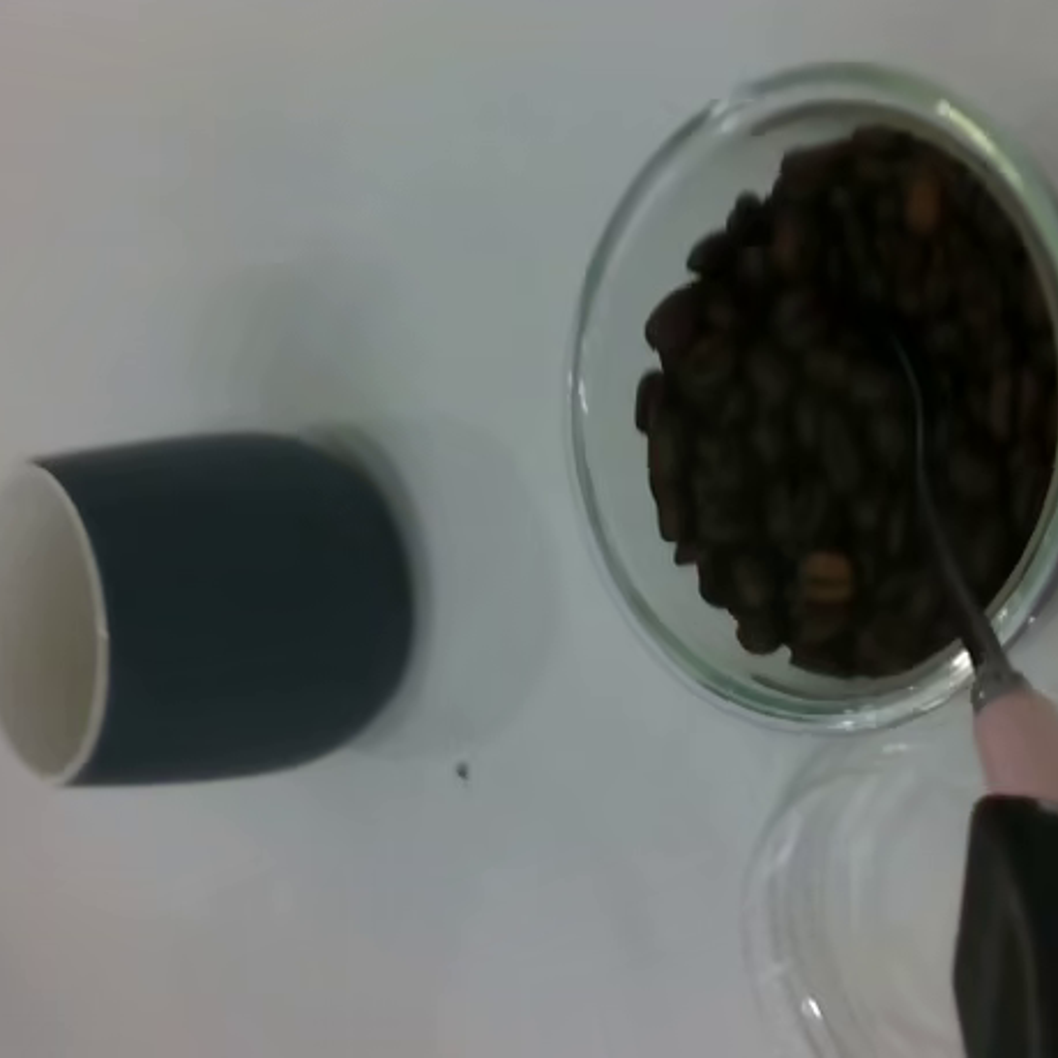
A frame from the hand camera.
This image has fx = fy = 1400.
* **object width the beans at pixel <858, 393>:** 68 millimeters
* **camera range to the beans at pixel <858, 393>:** 200 millimeters
